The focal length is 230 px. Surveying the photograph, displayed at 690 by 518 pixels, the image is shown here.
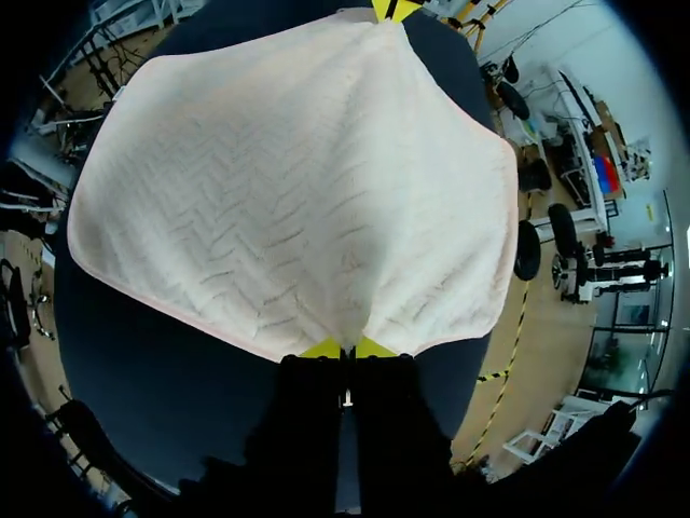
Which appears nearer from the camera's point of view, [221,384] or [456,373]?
[221,384]

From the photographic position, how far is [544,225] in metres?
0.872

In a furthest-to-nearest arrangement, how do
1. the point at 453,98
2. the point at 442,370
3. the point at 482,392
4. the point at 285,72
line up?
the point at 482,392 → the point at 453,98 → the point at 442,370 → the point at 285,72

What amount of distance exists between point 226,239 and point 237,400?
0.169 m

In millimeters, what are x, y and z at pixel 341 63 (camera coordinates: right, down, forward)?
(-11, -226, 195)

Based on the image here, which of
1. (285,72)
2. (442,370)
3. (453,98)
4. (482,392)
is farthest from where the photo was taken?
(482,392)

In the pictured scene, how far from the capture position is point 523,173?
1.237 m

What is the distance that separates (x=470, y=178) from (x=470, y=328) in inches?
7.48

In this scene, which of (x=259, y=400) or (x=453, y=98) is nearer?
(x=259, y=400)

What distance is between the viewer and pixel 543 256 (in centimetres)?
143.7

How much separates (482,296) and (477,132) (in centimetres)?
23.4

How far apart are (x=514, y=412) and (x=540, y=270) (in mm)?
1303

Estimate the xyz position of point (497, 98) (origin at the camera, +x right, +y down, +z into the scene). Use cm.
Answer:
(117.8, -125.9, 119.7)

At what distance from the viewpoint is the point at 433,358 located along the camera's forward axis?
0.248 m

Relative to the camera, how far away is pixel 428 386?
0.245 meters

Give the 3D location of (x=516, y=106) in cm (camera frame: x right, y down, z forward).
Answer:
(96.3, -86.6, 82.4)

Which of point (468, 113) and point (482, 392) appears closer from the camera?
point (468, 113)

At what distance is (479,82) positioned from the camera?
1.060 feet

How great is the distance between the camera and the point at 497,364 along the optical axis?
47.24 inches

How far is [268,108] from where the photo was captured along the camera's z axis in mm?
184

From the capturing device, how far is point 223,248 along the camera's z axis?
0.566 ft

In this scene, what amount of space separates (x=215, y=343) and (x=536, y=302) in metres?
2.048

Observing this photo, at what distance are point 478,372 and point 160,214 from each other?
0.441m
